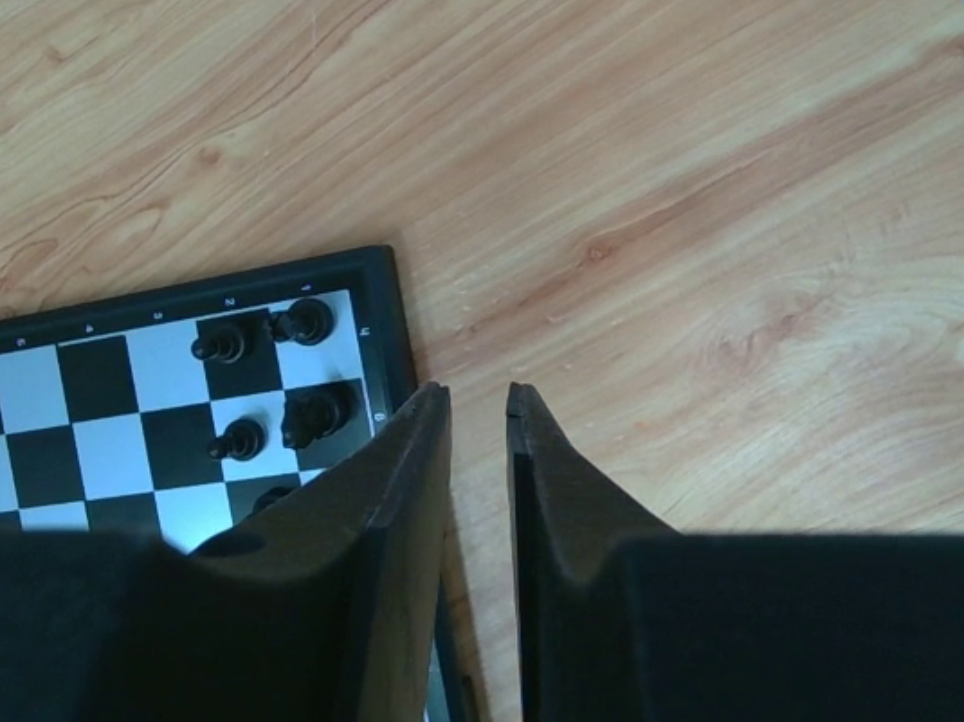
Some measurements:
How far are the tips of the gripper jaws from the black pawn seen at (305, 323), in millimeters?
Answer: 146 millimeters.
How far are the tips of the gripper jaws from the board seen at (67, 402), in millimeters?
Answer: 237 millimeters.
